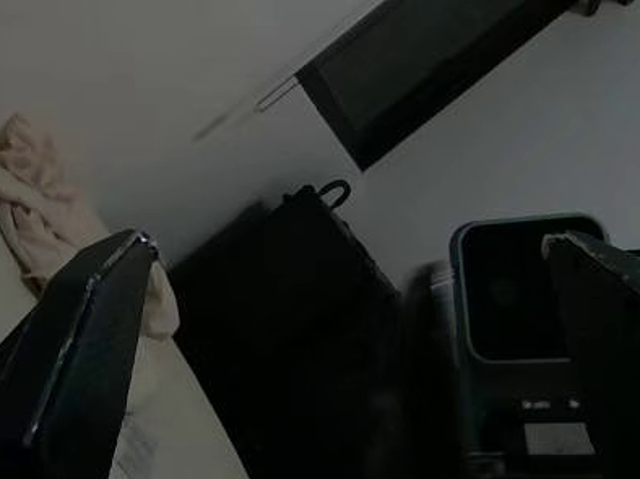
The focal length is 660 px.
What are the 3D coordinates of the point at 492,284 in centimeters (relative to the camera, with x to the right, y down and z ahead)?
(5.0, 1.3, 19.6)

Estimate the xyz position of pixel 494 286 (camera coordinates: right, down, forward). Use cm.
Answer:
(5.1, 1.3, 19.6)

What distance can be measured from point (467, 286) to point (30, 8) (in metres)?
0.86

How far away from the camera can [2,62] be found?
0.90m

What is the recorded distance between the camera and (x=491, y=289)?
7.71 inches

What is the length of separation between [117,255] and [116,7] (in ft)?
3.12

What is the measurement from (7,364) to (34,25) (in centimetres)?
93.9

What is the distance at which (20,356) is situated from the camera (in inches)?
2.89

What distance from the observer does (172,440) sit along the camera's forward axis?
3.332 feet

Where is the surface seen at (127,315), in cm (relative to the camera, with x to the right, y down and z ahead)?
(-2.8, 1.1, 9.7)

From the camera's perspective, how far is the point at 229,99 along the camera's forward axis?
1.27 m

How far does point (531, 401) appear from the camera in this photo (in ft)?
0.59

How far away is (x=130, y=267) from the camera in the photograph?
0.10 metres

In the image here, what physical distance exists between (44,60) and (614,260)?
99.1 centimetres

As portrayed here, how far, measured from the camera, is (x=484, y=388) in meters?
0.19

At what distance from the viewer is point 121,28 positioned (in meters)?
0.97
